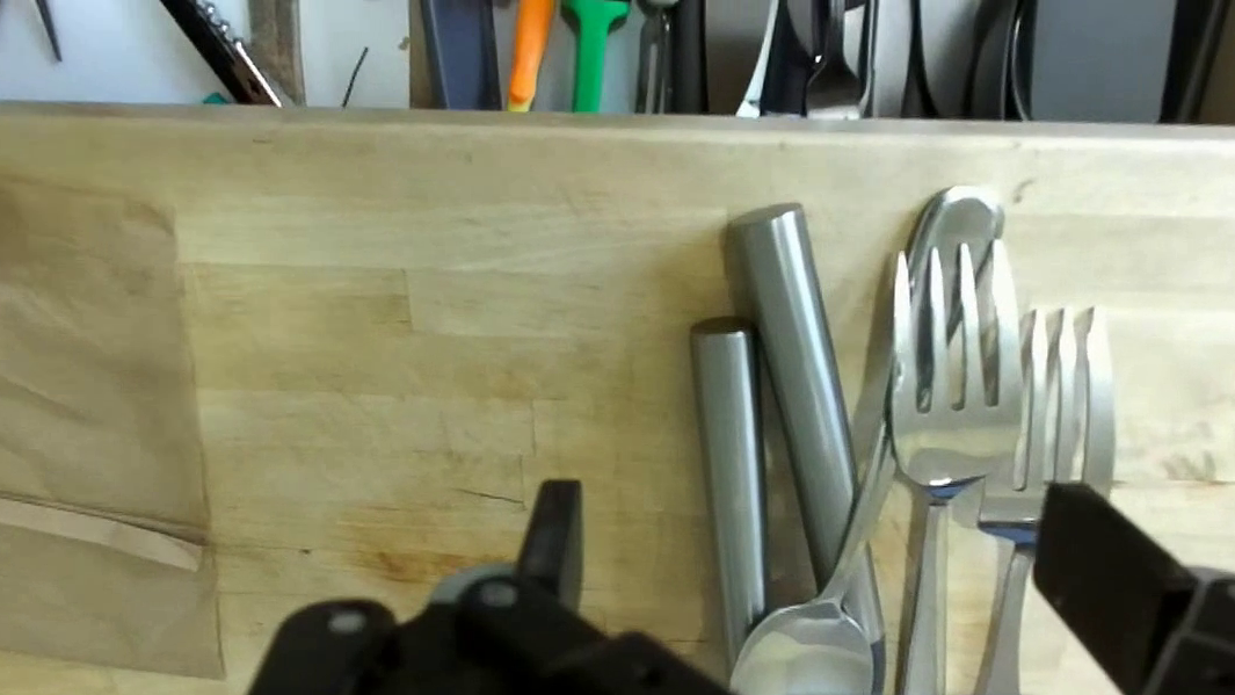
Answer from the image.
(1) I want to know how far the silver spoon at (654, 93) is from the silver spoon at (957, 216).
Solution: 8.2in.
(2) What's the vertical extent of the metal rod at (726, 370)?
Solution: 1.2in.
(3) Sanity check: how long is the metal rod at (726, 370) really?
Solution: 4.4in.
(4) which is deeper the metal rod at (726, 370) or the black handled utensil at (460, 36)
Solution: The black handled utensil.
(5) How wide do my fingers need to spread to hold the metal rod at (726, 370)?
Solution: 0.8in.
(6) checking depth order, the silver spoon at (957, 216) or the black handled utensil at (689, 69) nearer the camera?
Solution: The silver spoon.
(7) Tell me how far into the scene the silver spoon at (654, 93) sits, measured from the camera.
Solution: 16.4in.
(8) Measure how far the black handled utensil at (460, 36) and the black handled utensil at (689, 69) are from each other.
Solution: 4.2in.
